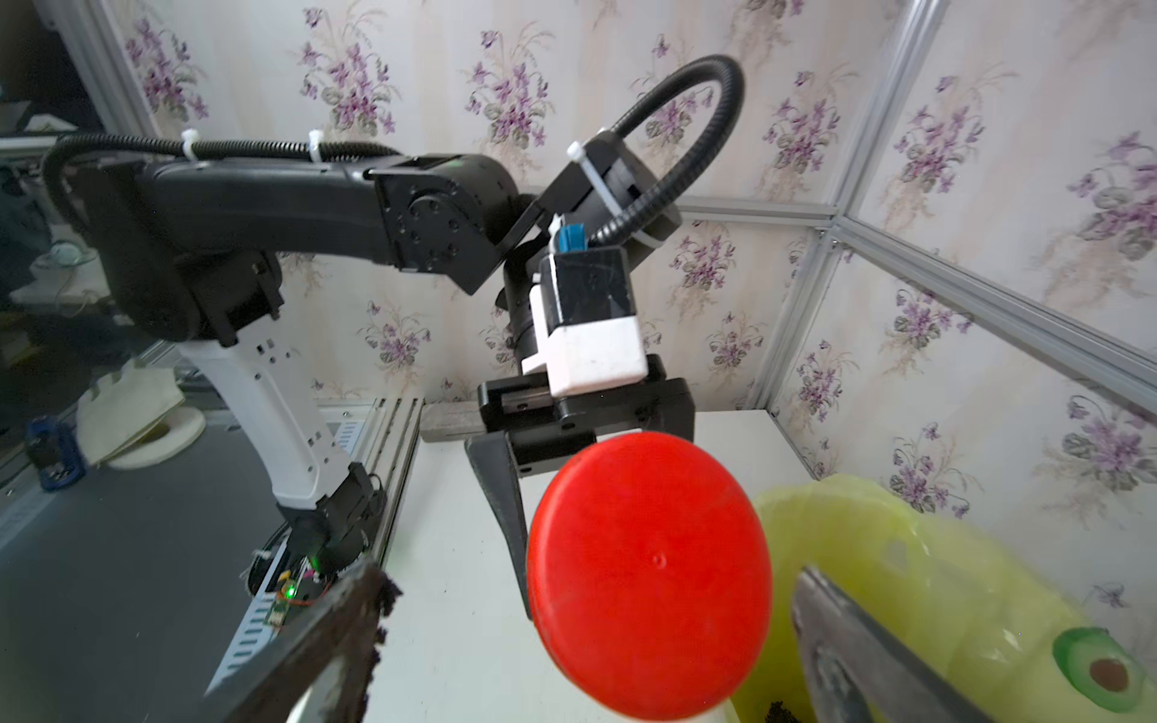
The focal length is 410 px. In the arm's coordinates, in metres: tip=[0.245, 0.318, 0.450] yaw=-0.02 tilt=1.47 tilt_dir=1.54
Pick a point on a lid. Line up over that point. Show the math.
Lid: pixel (647, 575)
Spot straight below the gripper: (575, 640)
Gap right in the image ≈ 0.019 m
Gap up in the image ≈ 0.012 m
Image right, in the arm's axes = (cos(yaw), sin(yaw)) = (cos(-0.02), sin(-0.02)) = (1.000, -0.020)
Image up, in the arm's axes = (-sin(yaw), cos(yaw)) = (0.020, 1.000)
Move = gap right * image right + gap up * image up = 0.019 * (1.000, -0.020) + 0.012 * (0.020, 1.000) = (0.019, 0.012) m
Target = tip + move = (0.245, 0.318) + (0.019, 0.012) = (0.264, 0.330) m
Distance to move = sqrt(0.019^2 + 0.012^2) = 0.022 m
Lined up already (within 0.02 m)? 0.022 >= 0.02, so no
